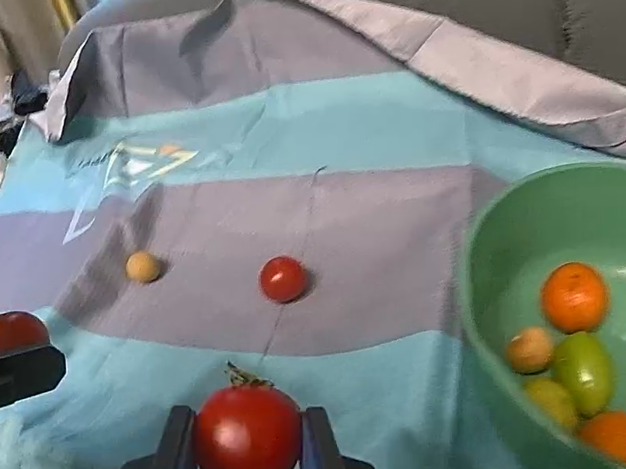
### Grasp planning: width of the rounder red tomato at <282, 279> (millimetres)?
Roughly 31 mm.

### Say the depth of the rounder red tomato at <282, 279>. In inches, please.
Roughly 12.4 in.

